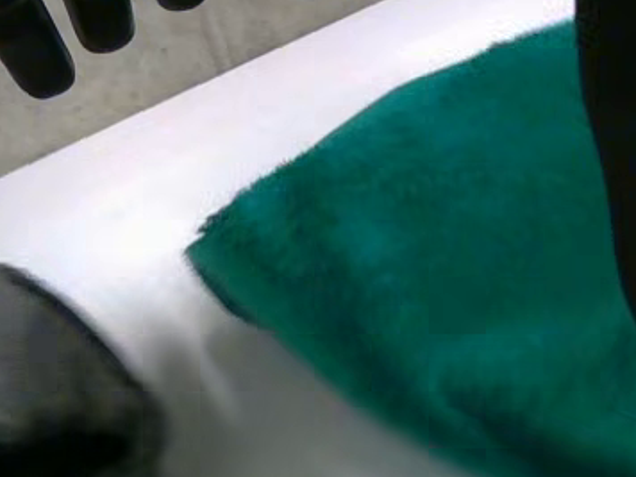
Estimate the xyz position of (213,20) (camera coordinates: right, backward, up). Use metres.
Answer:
(-0.088, -0.595, 0.184)

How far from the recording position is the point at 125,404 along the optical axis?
0.164 meters

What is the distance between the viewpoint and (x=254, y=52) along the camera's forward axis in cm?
62.0

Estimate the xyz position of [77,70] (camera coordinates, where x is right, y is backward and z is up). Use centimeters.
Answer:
(-18.9, -55.5, 13.3)

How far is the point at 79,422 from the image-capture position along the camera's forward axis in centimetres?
16.8

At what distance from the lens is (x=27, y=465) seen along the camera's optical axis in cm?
17.4

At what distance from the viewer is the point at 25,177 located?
1.684ft

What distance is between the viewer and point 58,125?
558 mm

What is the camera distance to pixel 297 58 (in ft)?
1.877

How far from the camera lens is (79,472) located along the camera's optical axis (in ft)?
0.564

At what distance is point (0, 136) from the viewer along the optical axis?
0.540 meters

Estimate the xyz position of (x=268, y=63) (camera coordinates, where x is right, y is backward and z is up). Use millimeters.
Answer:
(-40, -578, 143)
